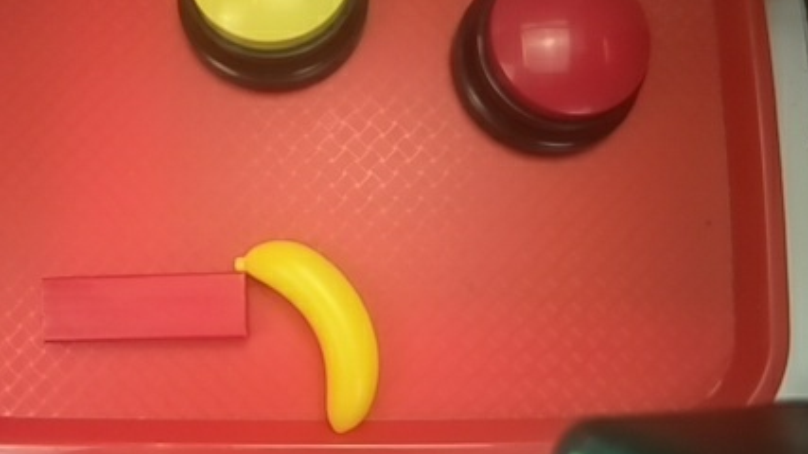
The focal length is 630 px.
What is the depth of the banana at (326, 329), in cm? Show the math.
Real size ≈ 8.3 cm
Endpoints: (274, 242), (372, 406)
Size in pixels = √((372 − 274)² + (406 − 242)²) = 191 px
Distance = focal length × real size / size in pixels = 630 × 8.3 / 191 = 27.4 cm
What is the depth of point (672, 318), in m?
0.284
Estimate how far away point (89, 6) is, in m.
0.290
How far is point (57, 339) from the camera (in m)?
0.278
